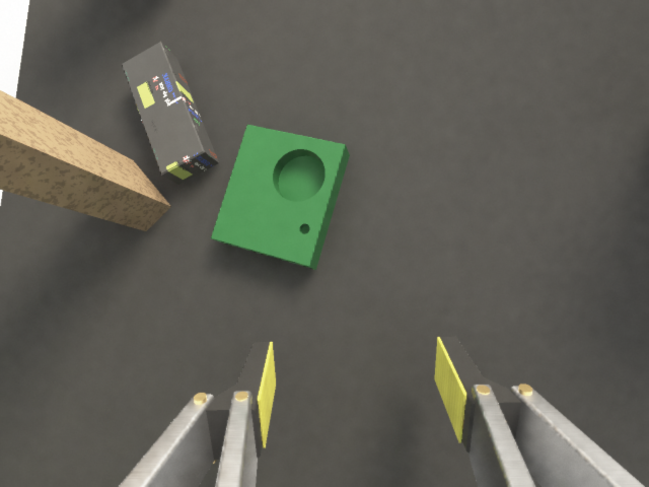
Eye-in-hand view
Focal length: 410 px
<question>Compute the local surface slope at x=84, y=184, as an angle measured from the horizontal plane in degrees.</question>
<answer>90 deg</answer>
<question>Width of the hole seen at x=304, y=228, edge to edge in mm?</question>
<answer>6 mm</answer>
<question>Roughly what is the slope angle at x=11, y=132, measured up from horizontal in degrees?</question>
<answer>90 deg</answer>
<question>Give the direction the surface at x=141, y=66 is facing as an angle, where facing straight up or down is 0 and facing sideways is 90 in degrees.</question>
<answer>0 deg</answer>
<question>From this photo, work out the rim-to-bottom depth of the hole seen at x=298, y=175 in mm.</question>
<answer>11 mm</answer>
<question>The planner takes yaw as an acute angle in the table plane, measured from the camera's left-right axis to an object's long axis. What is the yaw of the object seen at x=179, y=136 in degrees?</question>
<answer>66 deg</answer>
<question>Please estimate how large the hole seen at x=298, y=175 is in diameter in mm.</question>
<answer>31 mm</answer>
